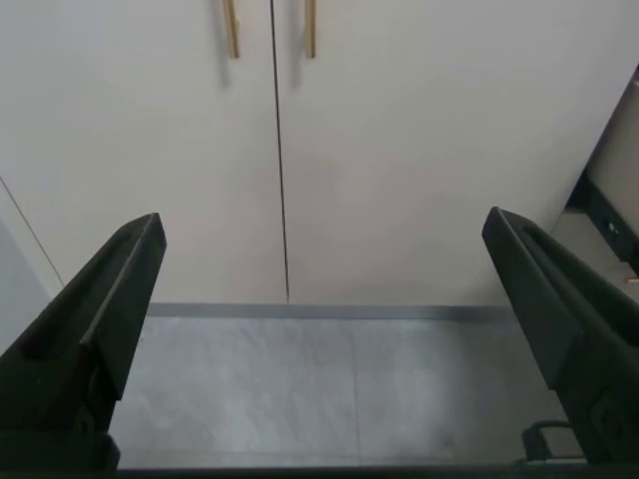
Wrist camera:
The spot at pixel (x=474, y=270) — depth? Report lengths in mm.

About 712 millimetres from the camera.

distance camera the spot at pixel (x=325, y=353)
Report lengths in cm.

Somewhere near 80.2 centimetres.

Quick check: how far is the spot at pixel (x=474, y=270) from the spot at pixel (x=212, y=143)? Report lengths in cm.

About 46.0 centimetres.

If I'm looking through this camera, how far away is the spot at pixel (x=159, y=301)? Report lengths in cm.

Close to 74.3 centimetres.

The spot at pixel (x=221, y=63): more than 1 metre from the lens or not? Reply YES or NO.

NO

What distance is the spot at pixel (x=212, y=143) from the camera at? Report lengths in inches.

The camera is 21.2 inches from the spot at pixel (x=212, y=143).

